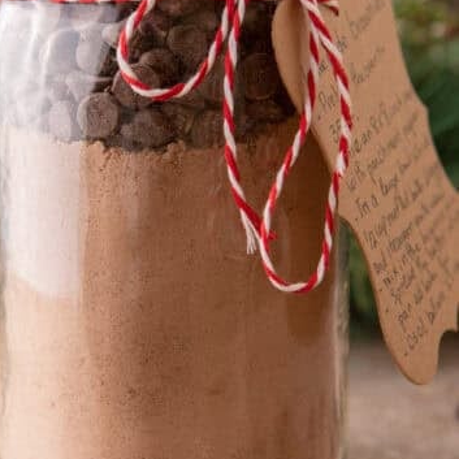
Side to side, the width of the chocolate chip at (147, 129) is about 1.3 centimetres.
